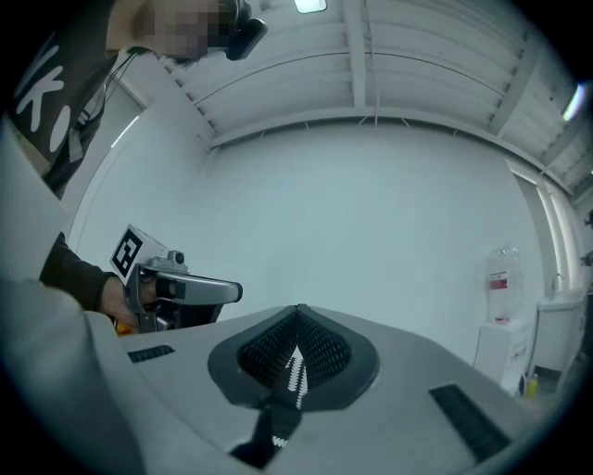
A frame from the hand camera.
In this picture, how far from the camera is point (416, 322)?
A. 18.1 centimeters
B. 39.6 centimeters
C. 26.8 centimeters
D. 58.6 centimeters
D.
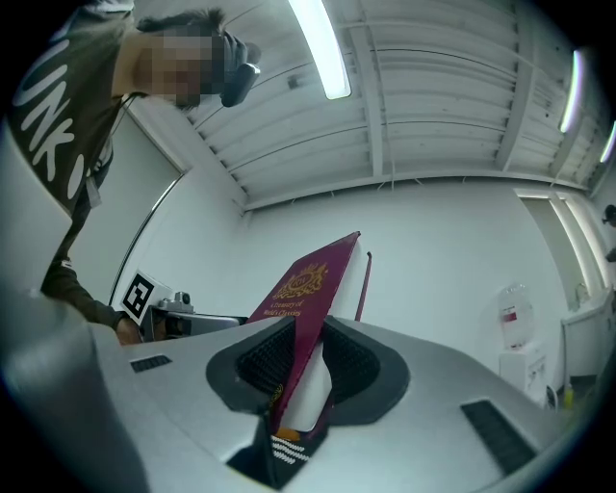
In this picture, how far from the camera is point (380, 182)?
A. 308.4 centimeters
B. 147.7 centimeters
B.
